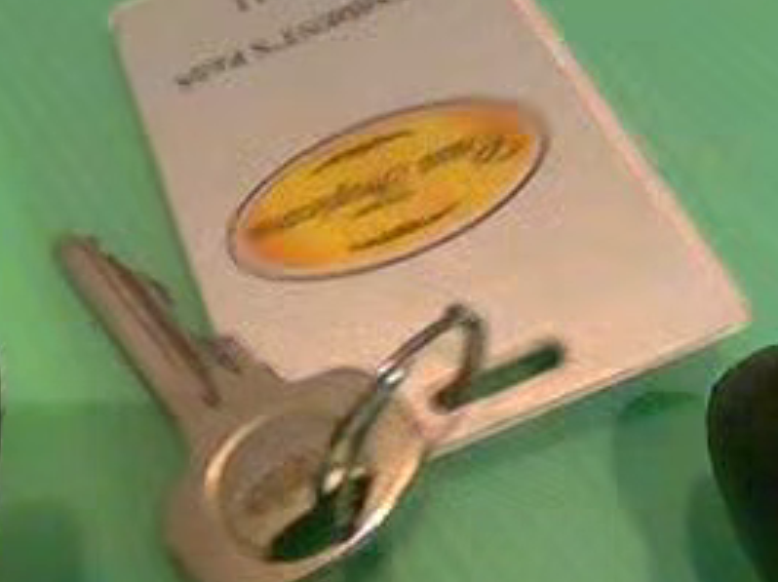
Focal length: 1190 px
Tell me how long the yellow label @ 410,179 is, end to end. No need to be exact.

38 mm

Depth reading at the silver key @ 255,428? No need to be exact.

116 mm

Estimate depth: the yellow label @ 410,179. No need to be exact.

138 mm

